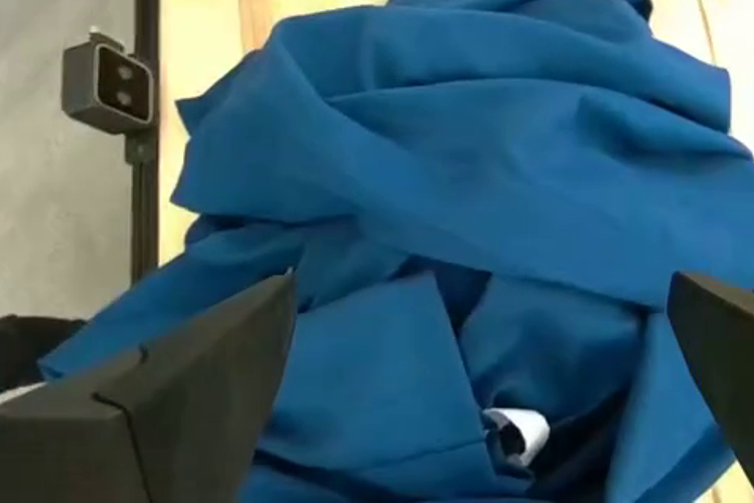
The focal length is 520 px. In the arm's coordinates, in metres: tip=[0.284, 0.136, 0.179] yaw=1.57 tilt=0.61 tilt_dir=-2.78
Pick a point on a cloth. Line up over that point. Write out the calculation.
Cloth: at (465, 154)
Where the gripper would land: (528, 314)
Error right in the picture ≈ -0.021 m
Error up in the picture ≈ 0.058 m
Picture right, in the arm's axes = (cos(yaw), sin(yaw)) = (cos(1.57), sin(1.57)) = (0.001, 1.000)
Picture up, in the arm's axes = (-sin(yaw), cos(yaw)) = (-1.000, 0.001)
Move = error right × picture right + error up × picture up = -0.021 × (0.001, 1.000) + 0.058 × (-1.000, 0.001) = (-0.058, -0.021) m
New position = tip + move = (0.284, 0.136) + (-0.058, -0.021) = (0.226, 0.115) m
Distance to move = √((-0.058)² + (-0.021)²) = 0.062 m
Already lined up (within 0.02 m)? 0.062 ≥ 0.02, so no
